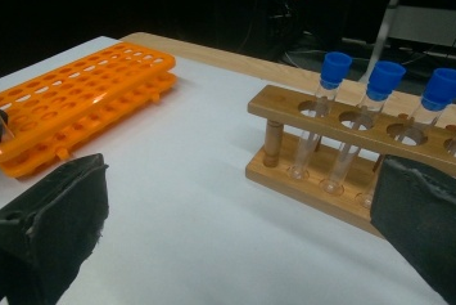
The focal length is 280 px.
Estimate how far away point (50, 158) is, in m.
0.310
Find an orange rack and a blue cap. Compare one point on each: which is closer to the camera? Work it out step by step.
Orange rack: at (62, 107), depth ≈ 30.8 cm
Blue cap: at (389, 71), depth ≈ 15.7 cm
Depths: 15.7 < 30.8
Answer: blue cap
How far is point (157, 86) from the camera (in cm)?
38.1
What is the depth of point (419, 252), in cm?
7.1
